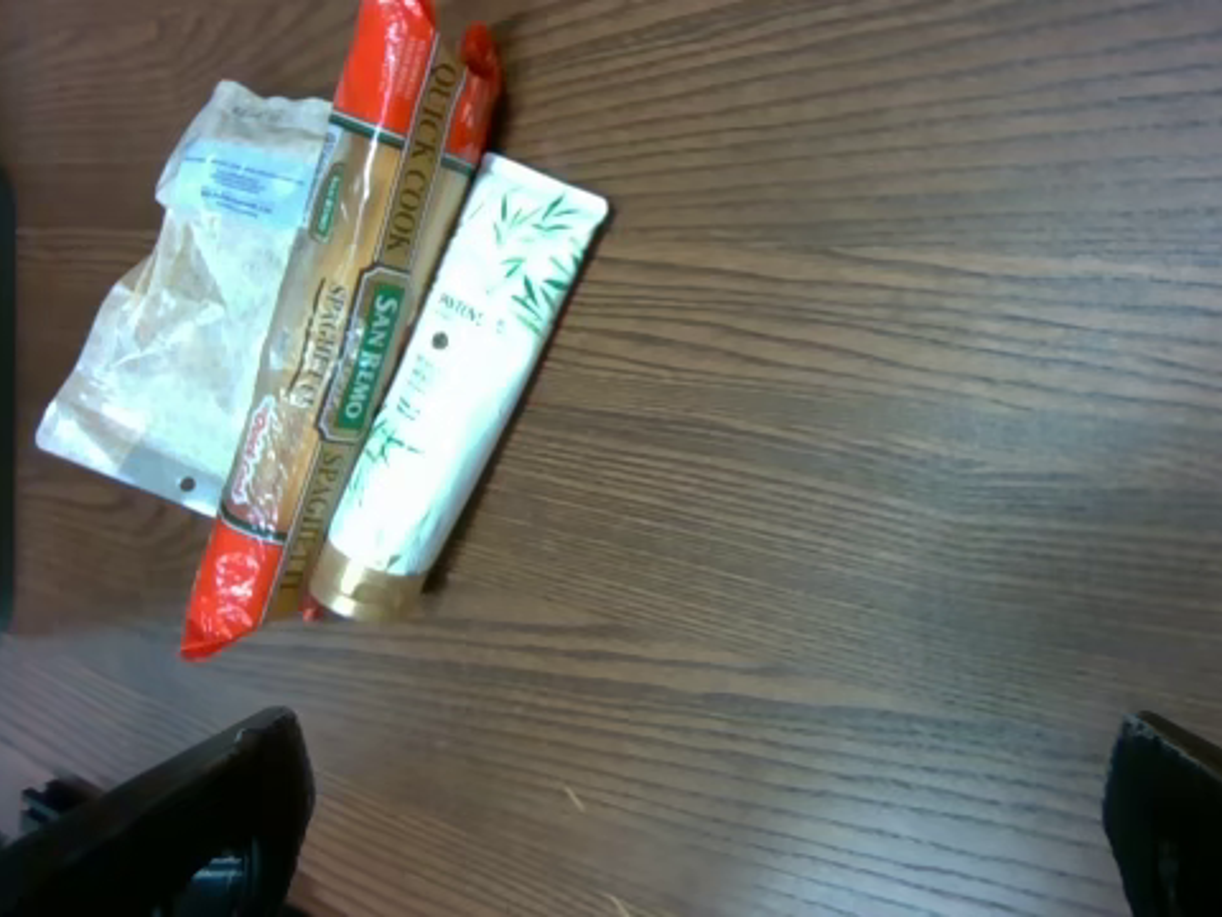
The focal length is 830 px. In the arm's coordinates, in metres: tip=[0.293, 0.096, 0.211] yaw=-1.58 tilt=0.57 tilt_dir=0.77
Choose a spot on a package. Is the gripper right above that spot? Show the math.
Package: at (146, 411)
Spot straight below the gripper: (955, 534)
Offset right in the image ≈ -0.405 m
Offset up in the image ≈ 0.043 m
Image right, in the arm's axes = (cos(yaw), sin(yaw)) = (cos(-1.58), sin(-1.58)) = (-0.009, -1.000)
Image up, in the arm's axes = (-sin(yaw), cos(yaw)) = (1.000, -0.009)
Move = offset right × image right + offset up × image up = -0.405 × (-0.009, -1.000) + 0.043 × (1.000, -0.009) = (0.047, 0.405) m
New position = tip + move = (0.293, 0.096) + (0.047, 0.405) = (0.340, 0.501) m
Distance to move = √(0.047² + 0.405²) = 0.408 m
Lined up (within 0.02 m)? 0.408 ≥ 0.02, so no
